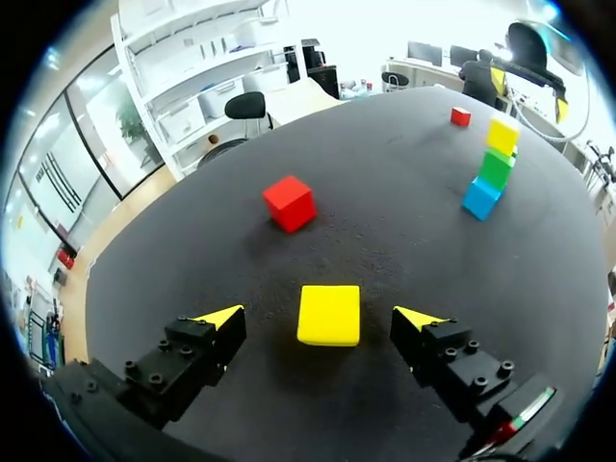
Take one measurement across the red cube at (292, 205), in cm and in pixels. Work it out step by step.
Real size: about 4.2 cm
Endpoints: (277, 183), (305, 223)
Size in pixels = sqrt((305 - 277)^2 + (223 - 183)^2) = 49 px
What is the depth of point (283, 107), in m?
1.12
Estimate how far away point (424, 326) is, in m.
0.07
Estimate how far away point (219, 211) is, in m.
0.20
